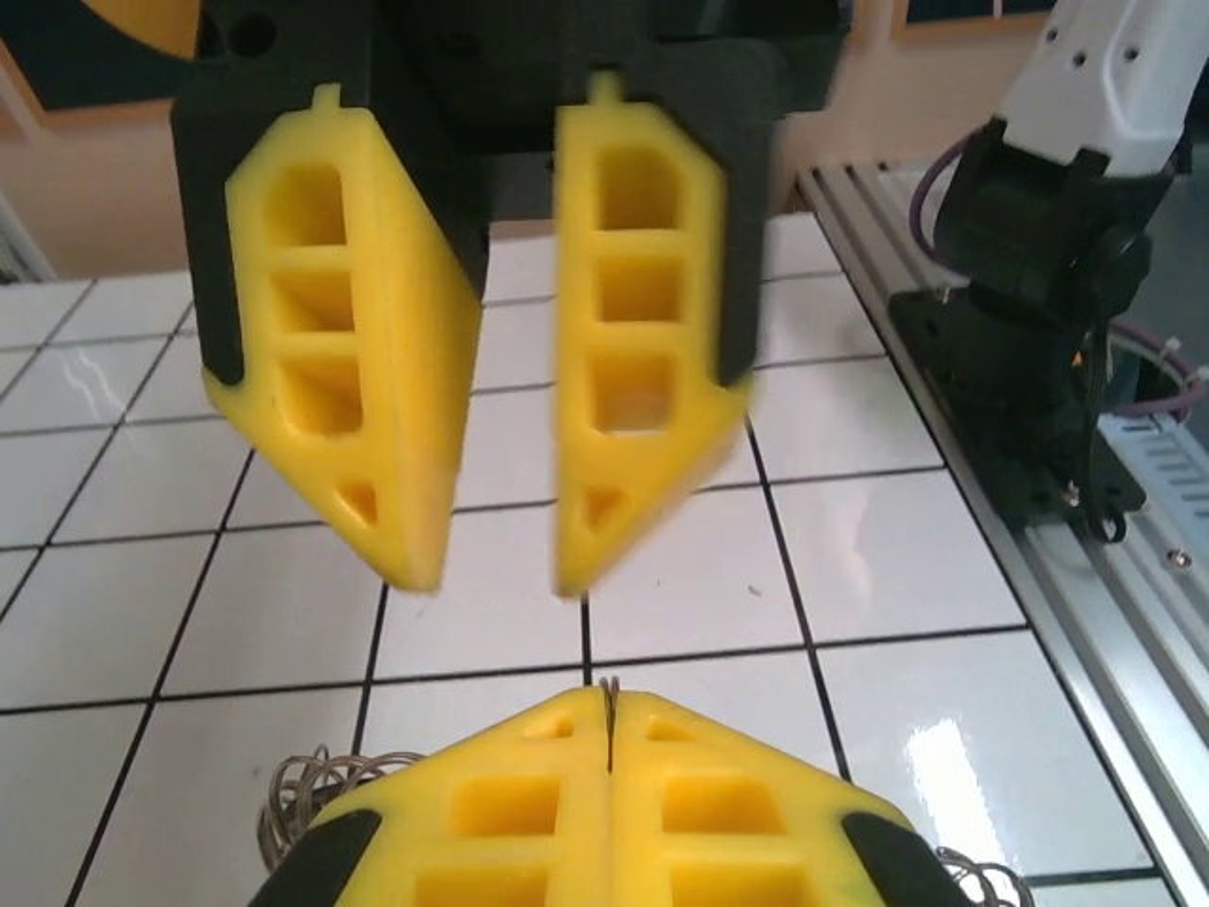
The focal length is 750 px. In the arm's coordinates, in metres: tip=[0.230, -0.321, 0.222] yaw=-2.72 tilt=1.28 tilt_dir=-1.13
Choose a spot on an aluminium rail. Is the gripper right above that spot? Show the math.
Aluminium rail: at (1134, 567)
Where the gripper would land: below the image
Error right in the image ≈ 0.230 m
Error up in the image ≈ 0.174 m
Image right, in the arm's axes = (cos(yaw), sin(yaw)) = (cos(-2.72), sin(-2.72)) = (-0.912, -0.409)
Image up, in the arm's axes = (-sin(yaw), cos(yaw)) = (0.409, -0.912)
Move = error right · image right + error up · image up = 0.230 · (-0.912, -0.409) + 0.174 · (0.409, -0.912) = (-0.139, -0.253) m
Goal = tip + move = (0.230, -0.321) + (-0.139, -0.253) = (0.091, -0.574) m
Length of the move = √((-0.139)² + (-0.253)²) = 0.289 m
Lined up (within 0.02 m)? 0.289 ≥ 0.02, so no
